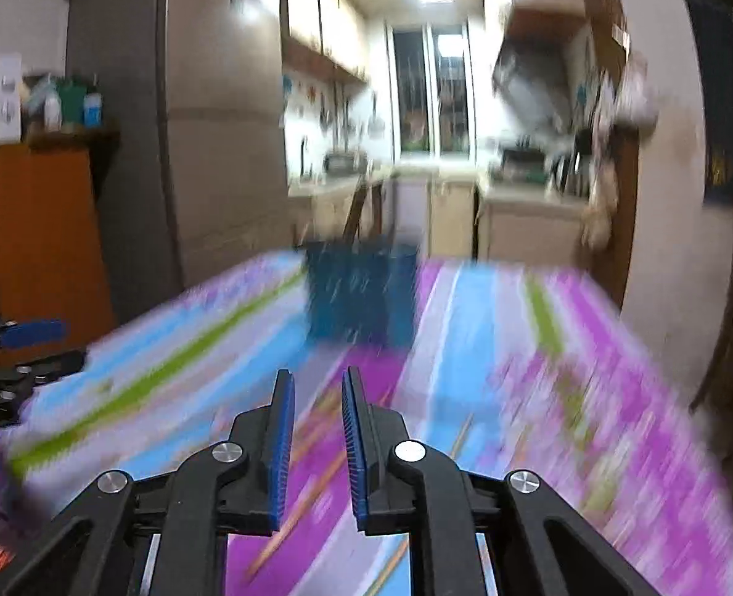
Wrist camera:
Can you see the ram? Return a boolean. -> False
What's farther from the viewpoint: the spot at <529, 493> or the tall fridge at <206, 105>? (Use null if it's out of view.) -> tall fridge at <206, 105>
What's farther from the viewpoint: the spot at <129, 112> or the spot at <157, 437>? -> spot at <129, 112>
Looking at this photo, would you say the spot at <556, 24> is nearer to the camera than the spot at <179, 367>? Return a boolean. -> False
